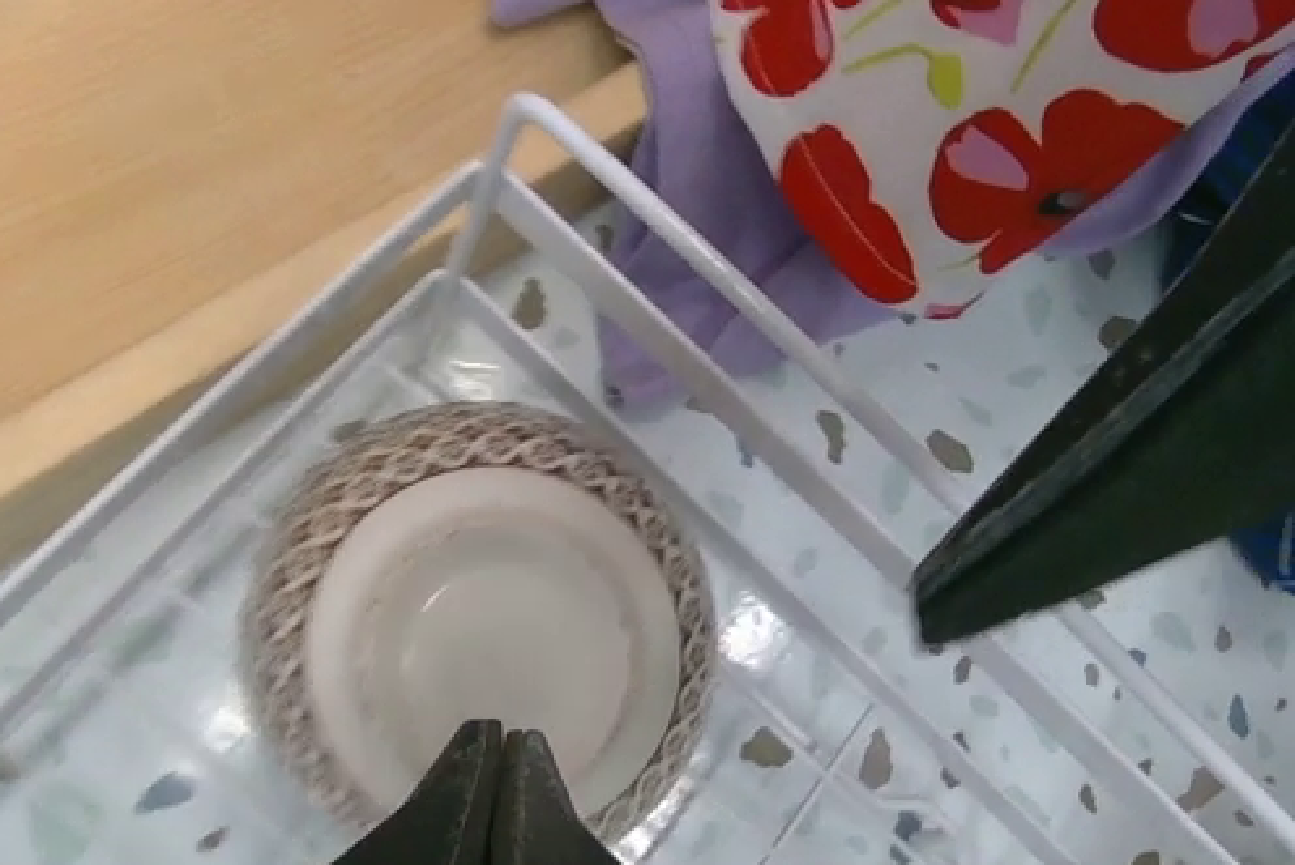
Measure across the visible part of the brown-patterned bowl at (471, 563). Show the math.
Physical span ≈ 9.5 cm
Edges: (247, 602), (713, 631)
Span in the image = √((713 - 247)² + (631 - 602)²) = 467 px
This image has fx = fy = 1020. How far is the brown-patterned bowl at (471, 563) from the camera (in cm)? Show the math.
Distance = focal length · physical span / span in the image = 1020 · 9.5 / 467 = 20.7 cm
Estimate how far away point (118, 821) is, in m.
0.276
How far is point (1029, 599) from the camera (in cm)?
10.9
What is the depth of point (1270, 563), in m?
0.377
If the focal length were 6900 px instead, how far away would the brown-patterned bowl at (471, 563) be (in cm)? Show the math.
Distance = focal length · physical span / span in the image = 6900 · 9.5 / 467 = 140.4 cm
